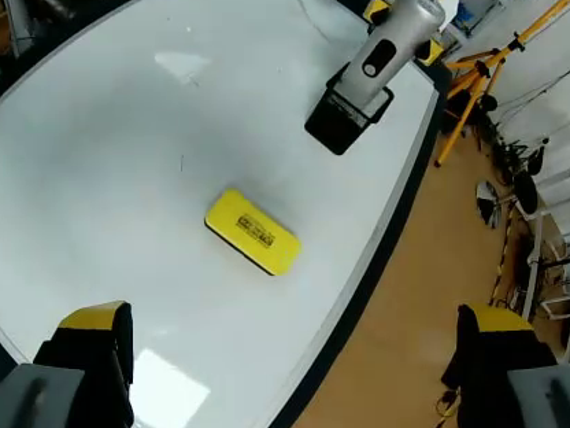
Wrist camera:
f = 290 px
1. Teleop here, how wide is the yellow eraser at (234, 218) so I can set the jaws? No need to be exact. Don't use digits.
Five centimetres.
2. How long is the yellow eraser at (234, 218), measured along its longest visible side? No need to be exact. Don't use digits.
Eleven centimetres.
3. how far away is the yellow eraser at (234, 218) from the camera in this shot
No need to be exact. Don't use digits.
Thirty-one centimetres.
